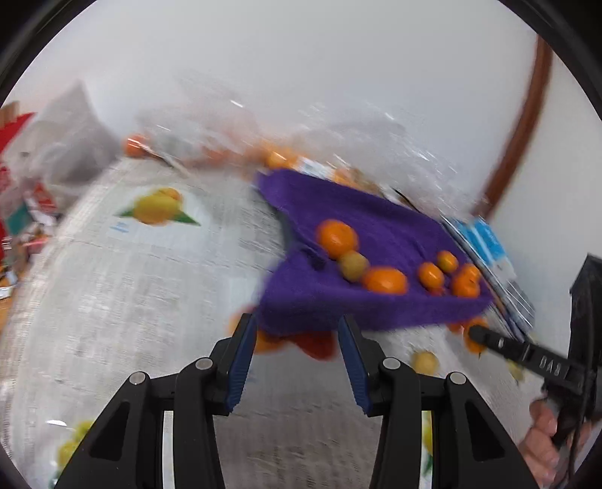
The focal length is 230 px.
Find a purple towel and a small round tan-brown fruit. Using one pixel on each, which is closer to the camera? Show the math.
Purple towel: pixel (306, 296), depth: about 15.0 cm
Small round tan-brown fruit: pixel (354, 263), depth: about 20.9 cm
Compare the depths: 15.0 < 20.9
Closer: purple towel
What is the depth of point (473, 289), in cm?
24.6
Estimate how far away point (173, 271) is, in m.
0.16
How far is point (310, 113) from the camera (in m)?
0.38
